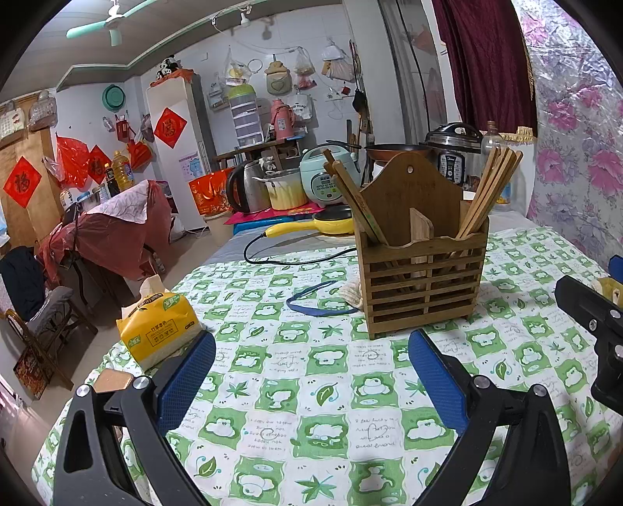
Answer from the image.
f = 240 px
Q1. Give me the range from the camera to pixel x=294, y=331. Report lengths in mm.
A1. 299 mm.

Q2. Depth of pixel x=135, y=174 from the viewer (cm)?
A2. That's 212.2 cm.

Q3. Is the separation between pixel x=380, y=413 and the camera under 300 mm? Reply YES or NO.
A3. YES

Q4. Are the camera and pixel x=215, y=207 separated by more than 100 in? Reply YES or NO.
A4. NO

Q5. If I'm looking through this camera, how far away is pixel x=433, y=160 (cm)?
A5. Somewhere near 75.4 cm.

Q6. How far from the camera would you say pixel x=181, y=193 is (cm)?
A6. Estimated at 220.0 cm.

